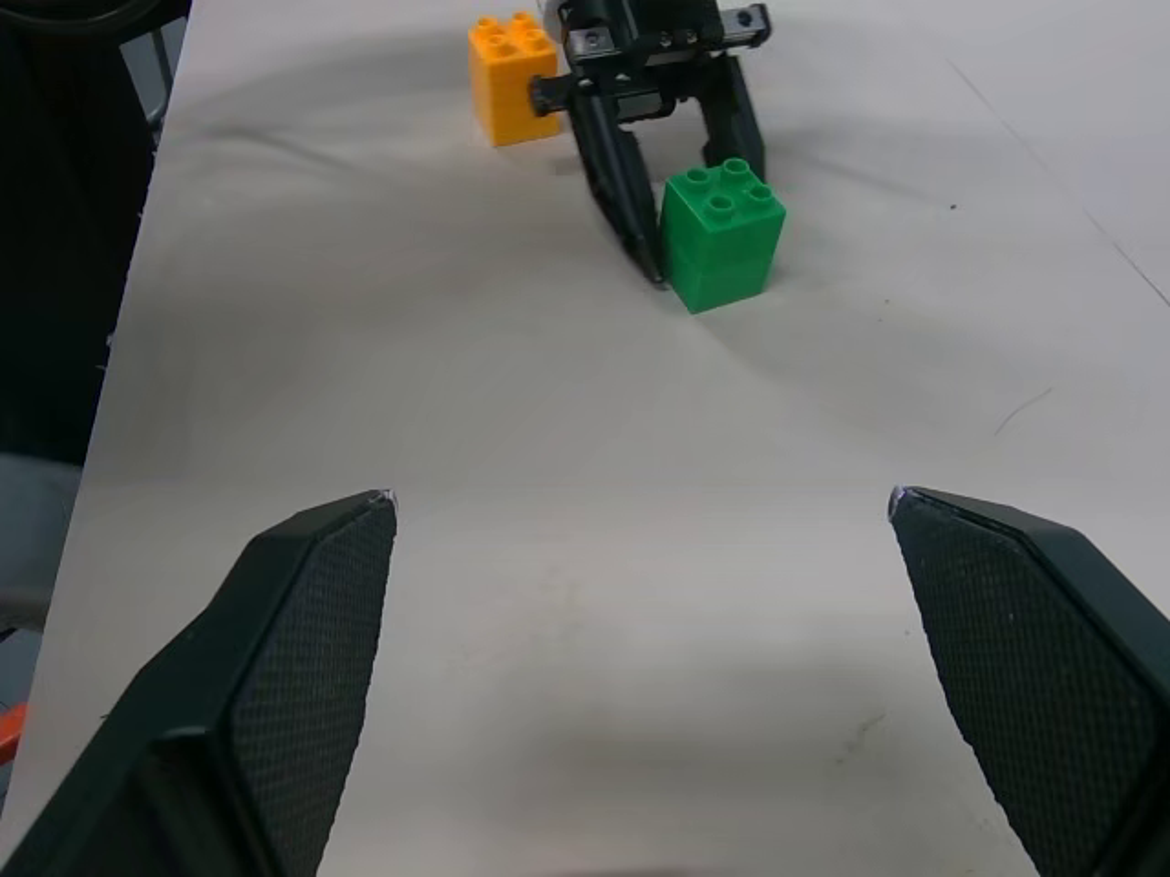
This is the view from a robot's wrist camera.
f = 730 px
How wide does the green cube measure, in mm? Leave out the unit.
41
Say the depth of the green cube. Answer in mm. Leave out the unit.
231
